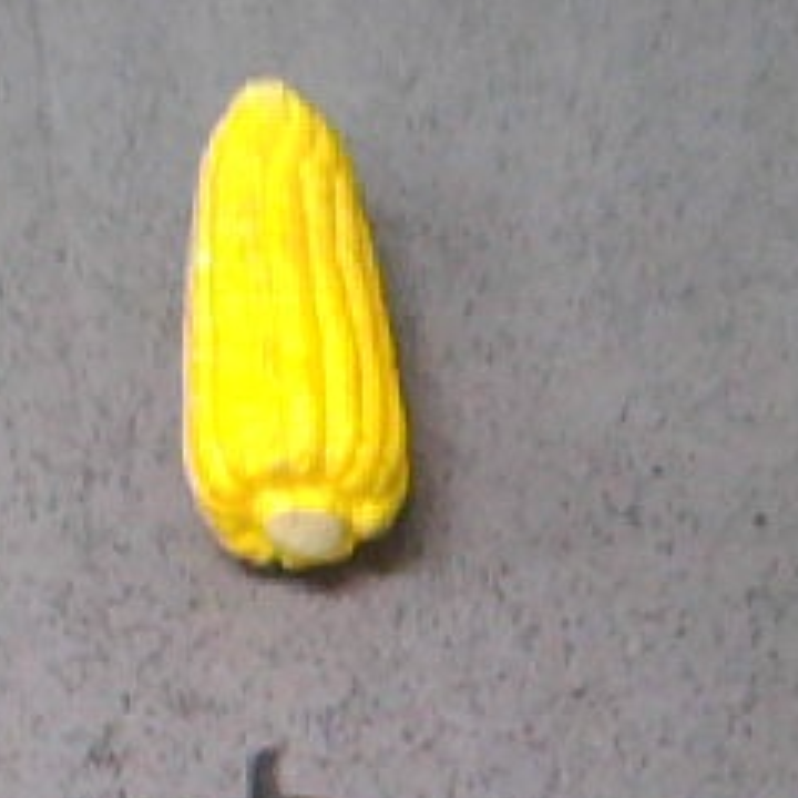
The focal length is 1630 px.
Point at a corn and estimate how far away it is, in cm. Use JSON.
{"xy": [297, 460], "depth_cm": 35.5}
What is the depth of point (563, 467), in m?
0.410
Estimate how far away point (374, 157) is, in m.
0.507
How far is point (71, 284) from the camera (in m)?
0.463
